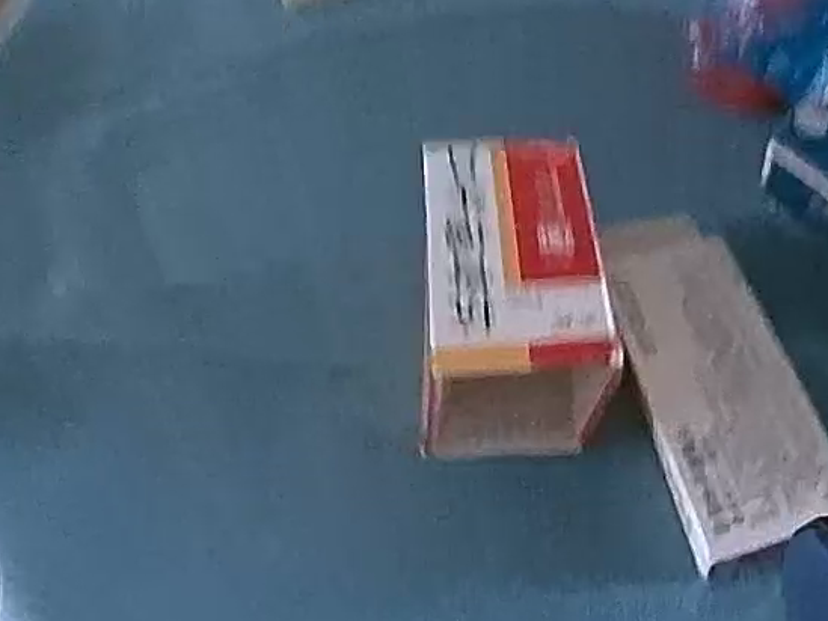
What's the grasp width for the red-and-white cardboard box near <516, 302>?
48 mm
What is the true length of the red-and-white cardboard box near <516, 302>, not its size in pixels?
92 mm
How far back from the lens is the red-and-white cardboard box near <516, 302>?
236 mm
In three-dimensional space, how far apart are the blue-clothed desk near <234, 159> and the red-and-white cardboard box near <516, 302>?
156 mm
